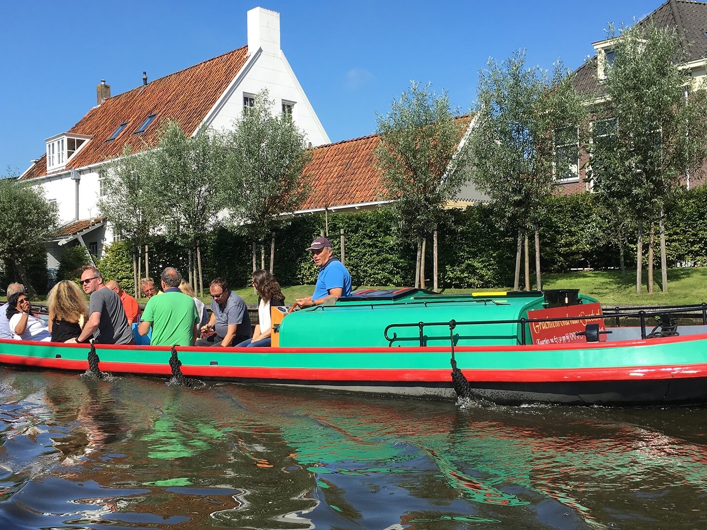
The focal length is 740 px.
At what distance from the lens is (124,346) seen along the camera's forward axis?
1118 centimetres

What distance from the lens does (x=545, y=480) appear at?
5.67 m

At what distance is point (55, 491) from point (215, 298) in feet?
18.9

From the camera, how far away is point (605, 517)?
4833 millimetres

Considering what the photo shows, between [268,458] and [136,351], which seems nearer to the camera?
[268,458]

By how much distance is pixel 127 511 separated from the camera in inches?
200

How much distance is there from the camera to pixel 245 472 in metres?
6.03

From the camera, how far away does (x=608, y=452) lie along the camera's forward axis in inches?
253

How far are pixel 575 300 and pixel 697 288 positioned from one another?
10559mm

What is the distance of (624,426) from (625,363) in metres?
0.69

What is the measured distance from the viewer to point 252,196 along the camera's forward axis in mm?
24298

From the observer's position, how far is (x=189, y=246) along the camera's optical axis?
27259 millimetres

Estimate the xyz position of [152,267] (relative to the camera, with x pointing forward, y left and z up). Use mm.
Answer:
(32034, 8745, -95)

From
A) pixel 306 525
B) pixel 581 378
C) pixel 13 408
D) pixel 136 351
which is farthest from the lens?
pixel 136 351

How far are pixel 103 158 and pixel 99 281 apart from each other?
26831 mm

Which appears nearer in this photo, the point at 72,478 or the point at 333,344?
the point at 72,478

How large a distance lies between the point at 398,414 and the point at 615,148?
41.7ft

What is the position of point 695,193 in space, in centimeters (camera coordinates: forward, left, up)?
(2199, -1014, 211)

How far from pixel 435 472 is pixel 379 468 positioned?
1.52ft

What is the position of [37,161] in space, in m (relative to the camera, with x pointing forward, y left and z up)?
(44.98, 19.39, 6.35)

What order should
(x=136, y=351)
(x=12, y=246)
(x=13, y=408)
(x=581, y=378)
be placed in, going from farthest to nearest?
1. (x=12, y=246)
2. (x=136, y=351)
3. (x=13, y=408)
4. (x=581, y=378)

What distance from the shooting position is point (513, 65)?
19343 mm

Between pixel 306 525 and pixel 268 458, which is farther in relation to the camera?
pixel 268 458
